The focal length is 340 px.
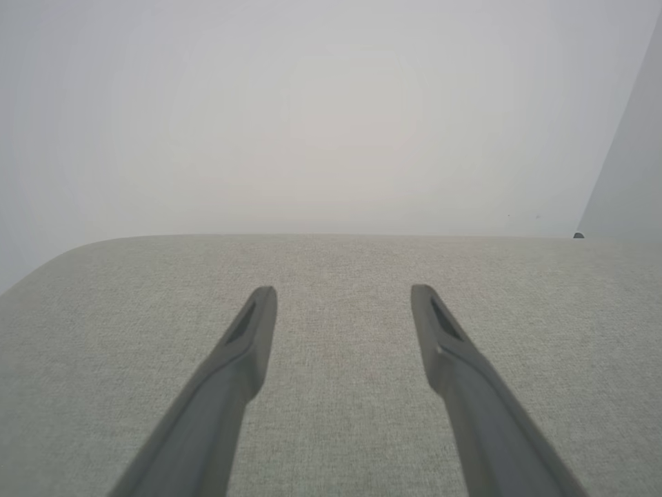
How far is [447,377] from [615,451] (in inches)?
8.41

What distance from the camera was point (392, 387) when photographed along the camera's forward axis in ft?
0.76

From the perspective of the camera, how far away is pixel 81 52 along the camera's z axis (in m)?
0.56

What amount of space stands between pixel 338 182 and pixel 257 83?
0.22m

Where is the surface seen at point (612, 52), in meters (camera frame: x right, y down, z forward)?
(0.490, -0.345, 0.552)

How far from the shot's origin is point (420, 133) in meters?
0.62

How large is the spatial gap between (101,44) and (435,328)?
0.71m

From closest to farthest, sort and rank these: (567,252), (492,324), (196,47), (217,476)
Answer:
(217,476) < (492,324) < (567,252) < (196,47)

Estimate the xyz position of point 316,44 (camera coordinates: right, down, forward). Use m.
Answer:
(-0.022, -0.333, 0.560)

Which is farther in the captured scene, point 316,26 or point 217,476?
point 316,26

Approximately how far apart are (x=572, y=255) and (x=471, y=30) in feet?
1.31

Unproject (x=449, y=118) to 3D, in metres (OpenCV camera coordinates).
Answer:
(0.217, -0.238, 0.611)

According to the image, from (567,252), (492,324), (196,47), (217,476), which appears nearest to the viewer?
(217,476)

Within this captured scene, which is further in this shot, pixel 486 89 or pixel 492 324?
pixel 486 89

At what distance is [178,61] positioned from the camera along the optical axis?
0.57 metres

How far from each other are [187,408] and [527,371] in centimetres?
25.8

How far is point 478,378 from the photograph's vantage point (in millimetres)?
69

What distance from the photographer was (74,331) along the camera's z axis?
296 millimetres

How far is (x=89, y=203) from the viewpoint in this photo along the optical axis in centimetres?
68.8

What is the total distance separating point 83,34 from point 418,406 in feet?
2.36

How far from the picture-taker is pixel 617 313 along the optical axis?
29.9 centimetres

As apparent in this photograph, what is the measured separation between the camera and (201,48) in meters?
0.56
